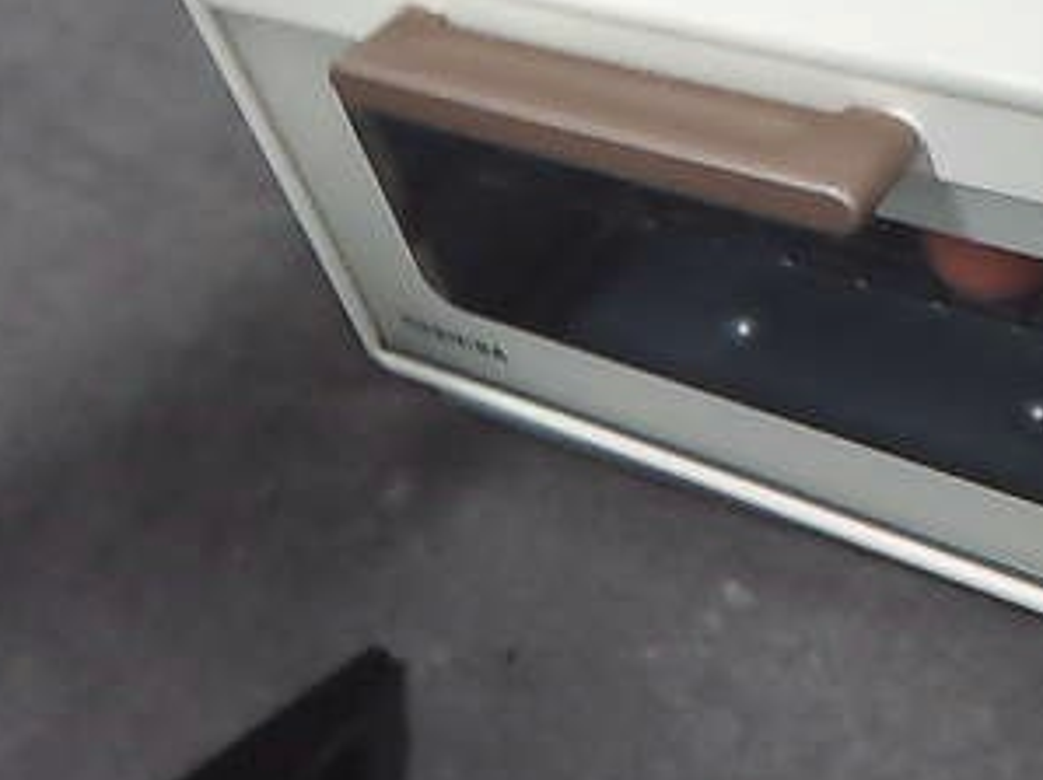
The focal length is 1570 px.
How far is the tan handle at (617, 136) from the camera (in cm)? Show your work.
True size ≈ 2.3 cm
Edge pixels: (609, 174), (632, 71)
Size in pixels = √((632 - 609)² + (174 - 71)²) = 106 px
Depth = focal length × true size / size in pixels = 1570 × 2.3 / 106 = 34.1 cm
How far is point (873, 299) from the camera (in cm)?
50.2
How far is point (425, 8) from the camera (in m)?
0.37
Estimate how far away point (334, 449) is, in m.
0.53
